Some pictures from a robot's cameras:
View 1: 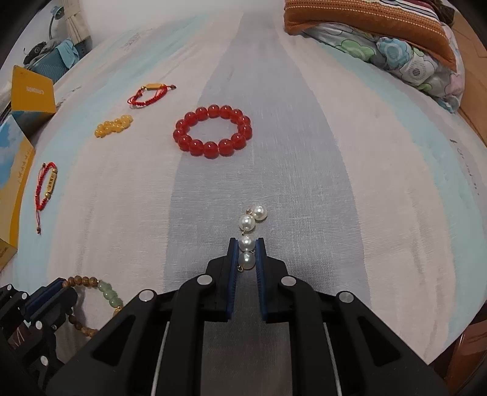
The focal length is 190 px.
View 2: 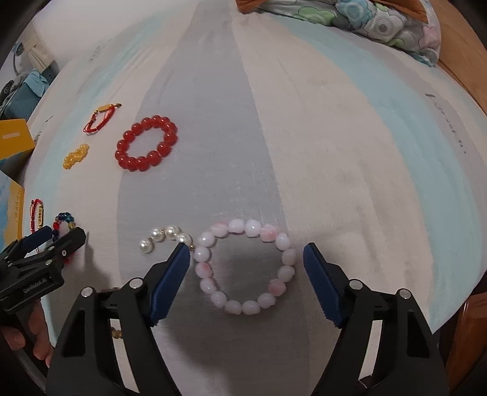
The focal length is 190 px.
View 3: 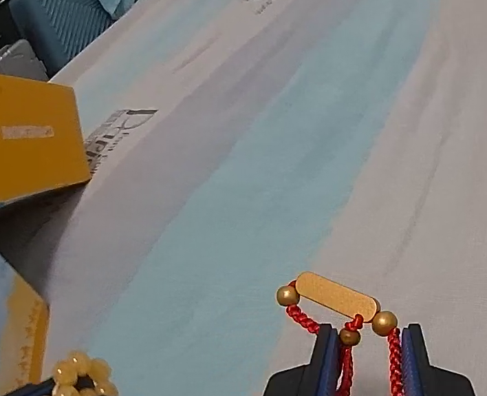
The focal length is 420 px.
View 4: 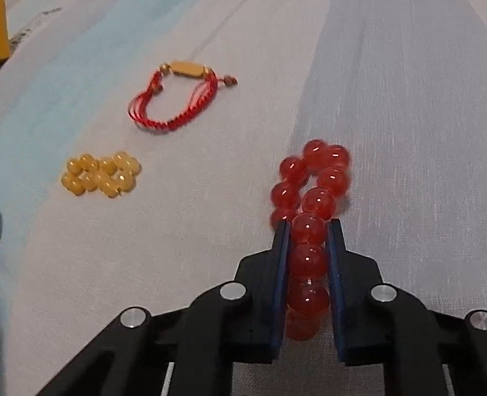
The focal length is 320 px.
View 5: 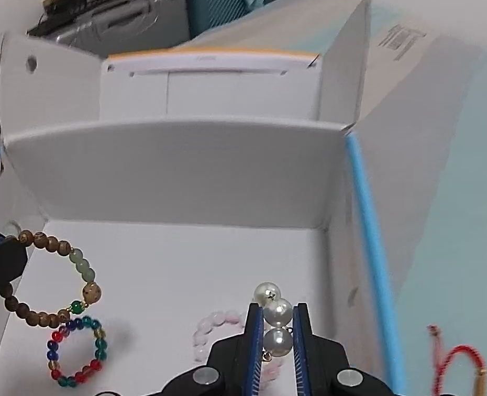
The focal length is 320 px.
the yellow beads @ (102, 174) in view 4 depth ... 7.0 inches
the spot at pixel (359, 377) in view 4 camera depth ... 4.2 inches
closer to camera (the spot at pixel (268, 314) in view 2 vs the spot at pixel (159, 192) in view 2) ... the spot at pixel (268, 314) in view 2
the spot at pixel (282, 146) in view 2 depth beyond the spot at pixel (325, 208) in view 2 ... 0.9 inches
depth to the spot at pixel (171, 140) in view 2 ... 6.6 inches
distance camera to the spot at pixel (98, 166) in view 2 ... 6.6 inches
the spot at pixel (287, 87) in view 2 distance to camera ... 7.7 inches
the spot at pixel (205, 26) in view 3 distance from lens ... 31.0 inches
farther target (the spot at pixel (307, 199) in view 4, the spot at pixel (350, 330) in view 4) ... the spot at pixel (307, 199) in view 4
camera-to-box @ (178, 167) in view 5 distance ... 10.7 inches
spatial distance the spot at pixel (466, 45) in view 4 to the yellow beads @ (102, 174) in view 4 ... 10.8 inches
